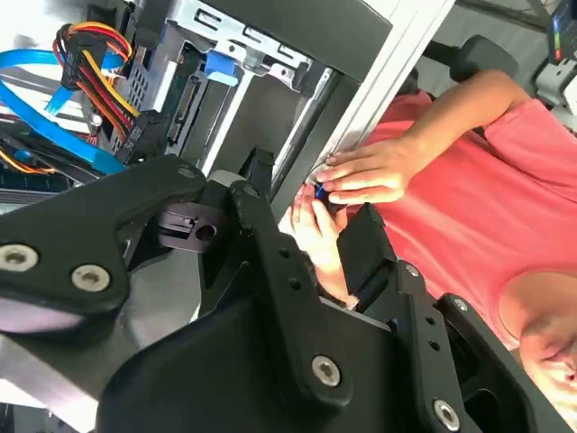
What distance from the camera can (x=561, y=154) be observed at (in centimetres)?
54.5

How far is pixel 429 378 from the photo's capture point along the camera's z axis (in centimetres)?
7.2

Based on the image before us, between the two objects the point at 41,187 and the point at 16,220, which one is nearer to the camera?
the point at 16,220

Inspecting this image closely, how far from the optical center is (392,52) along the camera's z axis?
0.410 metres

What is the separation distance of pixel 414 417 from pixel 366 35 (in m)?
0.172

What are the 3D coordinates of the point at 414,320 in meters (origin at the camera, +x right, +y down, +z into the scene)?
(0.031, 0.026, 0.088)

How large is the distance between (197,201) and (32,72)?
10.01 inches

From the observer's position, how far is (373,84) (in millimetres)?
427

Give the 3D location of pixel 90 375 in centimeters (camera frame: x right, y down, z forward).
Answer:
(-3.2, 2.6, 5.8)

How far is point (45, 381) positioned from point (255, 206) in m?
0.064

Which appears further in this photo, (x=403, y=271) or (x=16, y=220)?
(x=403, y=271)

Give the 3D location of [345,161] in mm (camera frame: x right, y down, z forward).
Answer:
(77, -69, 466)

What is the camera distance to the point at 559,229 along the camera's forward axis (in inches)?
21.83

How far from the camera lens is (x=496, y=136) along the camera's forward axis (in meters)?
0.551

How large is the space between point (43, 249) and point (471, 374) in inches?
4.26

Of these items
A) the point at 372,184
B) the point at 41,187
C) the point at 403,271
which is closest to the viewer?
the point at 403,271

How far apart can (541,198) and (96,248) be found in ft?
2.152

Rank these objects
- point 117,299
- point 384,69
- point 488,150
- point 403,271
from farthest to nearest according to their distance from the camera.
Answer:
1. point 488,150
2. point 384,69
3. point 403,271
4. point 117,299

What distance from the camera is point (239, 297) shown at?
3.46 inches

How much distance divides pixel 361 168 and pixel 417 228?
0.625 feet

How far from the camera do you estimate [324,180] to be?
0.477 meters

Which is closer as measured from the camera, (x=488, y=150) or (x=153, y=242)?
(x=153, y=242)

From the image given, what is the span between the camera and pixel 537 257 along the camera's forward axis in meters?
0.553
